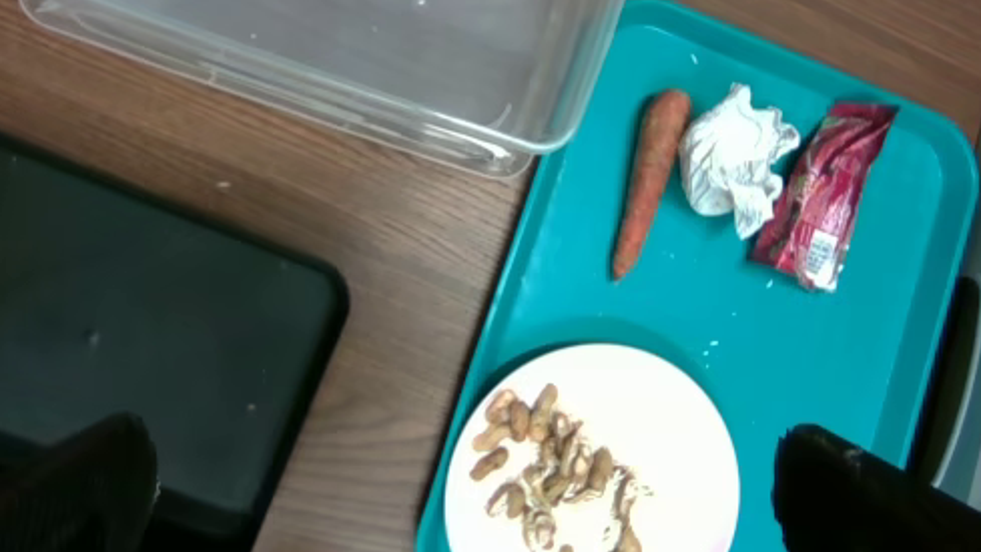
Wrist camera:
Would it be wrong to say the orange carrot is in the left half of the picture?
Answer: yes
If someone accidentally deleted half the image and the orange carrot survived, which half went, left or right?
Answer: left
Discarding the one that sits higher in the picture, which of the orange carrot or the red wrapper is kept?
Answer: the red wrapper
